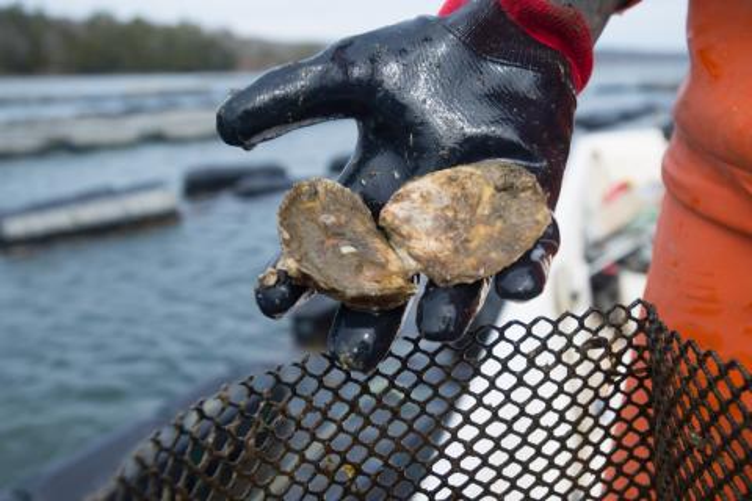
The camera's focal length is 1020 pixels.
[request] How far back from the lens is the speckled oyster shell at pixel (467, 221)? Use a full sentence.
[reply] Looking through the camera, the speckled oyster shell at pixel (467, 221) is about 48.4 cm away.
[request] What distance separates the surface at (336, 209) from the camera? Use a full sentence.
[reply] Seen from the camera, the surface at (336, 209) lies at a depth of 48.3 cm.
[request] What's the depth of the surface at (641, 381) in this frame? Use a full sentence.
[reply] The picture puts the surface at (641, 381) at a depth of 53.8 cm.
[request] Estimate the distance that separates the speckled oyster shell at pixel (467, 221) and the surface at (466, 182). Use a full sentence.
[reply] A straight line from the speckled oyster shell at pixel (467, 221) to the surface at (466, 182) would be 1.9 cm long.
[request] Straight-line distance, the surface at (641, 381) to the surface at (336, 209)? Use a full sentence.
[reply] The surface at (641, 381) and the surface at (336, 209) are 19.0 cm apart.
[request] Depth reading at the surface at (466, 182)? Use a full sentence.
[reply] From where the picture was taken, the surface at (466, 182) is about 48.0 cm away.
